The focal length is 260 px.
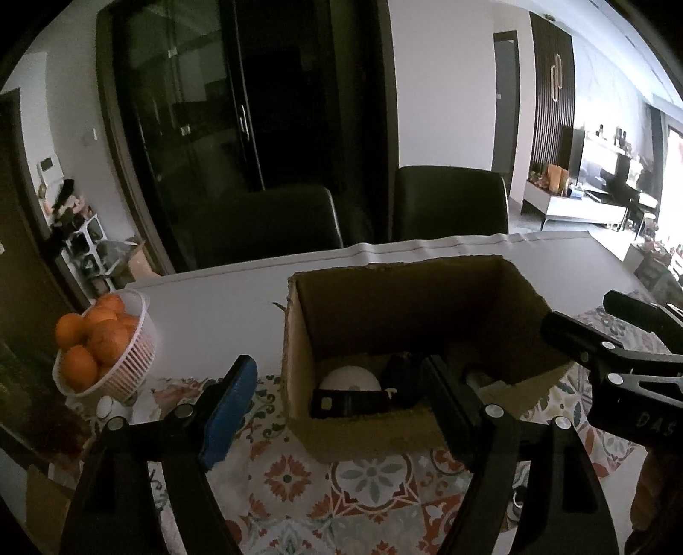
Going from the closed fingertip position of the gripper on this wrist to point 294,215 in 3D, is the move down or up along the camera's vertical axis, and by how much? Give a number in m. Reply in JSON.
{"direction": "up", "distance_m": 0.205}

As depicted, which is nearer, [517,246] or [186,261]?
[517,246]

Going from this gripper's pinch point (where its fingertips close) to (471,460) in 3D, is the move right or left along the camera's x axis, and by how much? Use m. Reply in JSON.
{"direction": "right", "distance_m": 0.040}

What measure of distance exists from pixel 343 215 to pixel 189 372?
4.621 ft

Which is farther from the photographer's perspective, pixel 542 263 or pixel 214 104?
pixel 214 104

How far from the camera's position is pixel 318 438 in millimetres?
165

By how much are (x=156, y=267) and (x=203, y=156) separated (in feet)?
2.592

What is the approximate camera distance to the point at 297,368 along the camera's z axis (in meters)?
0.201

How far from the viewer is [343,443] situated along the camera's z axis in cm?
17.8

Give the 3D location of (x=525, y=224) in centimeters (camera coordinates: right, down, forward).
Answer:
(184.6, -65.0, 206.2)

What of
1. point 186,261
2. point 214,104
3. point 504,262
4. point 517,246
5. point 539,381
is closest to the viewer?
point 539,381

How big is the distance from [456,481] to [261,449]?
22.4 cm

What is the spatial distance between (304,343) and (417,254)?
0.354 metres

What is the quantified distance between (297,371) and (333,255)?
0.370 m

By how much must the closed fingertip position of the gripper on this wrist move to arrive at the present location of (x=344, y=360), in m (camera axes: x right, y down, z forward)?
(0.008, 0.056, 0.203)

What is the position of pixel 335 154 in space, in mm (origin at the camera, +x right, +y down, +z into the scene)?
(-17, -764, 1341)

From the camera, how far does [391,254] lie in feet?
1.729

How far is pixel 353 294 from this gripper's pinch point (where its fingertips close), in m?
0.138

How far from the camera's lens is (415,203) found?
2.283 feet

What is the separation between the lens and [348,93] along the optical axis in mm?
1120

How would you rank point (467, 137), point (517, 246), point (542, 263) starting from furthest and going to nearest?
point (467, 137) > point (517, 246) > point (542, 263)

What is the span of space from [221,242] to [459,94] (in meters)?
1.320

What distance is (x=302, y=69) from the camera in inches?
38.86

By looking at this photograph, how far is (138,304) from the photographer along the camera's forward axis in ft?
1.273

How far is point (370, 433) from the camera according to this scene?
0.535 feet

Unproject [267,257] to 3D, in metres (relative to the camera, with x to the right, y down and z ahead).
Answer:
(-0.167, -0.077, 0.599)

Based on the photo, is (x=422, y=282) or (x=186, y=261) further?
(x=186, y=261)
